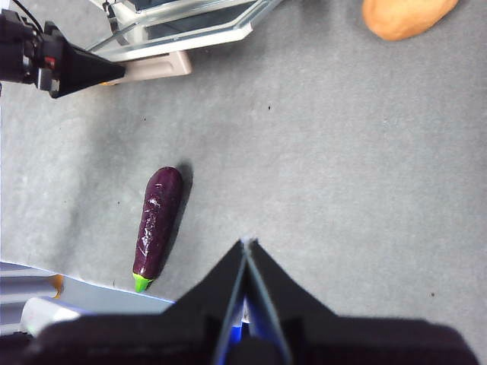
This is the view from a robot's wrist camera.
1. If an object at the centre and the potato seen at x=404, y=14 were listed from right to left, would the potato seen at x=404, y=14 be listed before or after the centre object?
Before
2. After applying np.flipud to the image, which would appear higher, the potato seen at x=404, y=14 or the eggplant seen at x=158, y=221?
The eggplant
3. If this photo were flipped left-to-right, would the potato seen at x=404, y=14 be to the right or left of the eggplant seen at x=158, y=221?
Left
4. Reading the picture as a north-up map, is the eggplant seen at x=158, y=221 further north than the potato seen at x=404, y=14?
No
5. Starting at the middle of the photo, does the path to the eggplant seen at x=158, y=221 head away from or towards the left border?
Towards
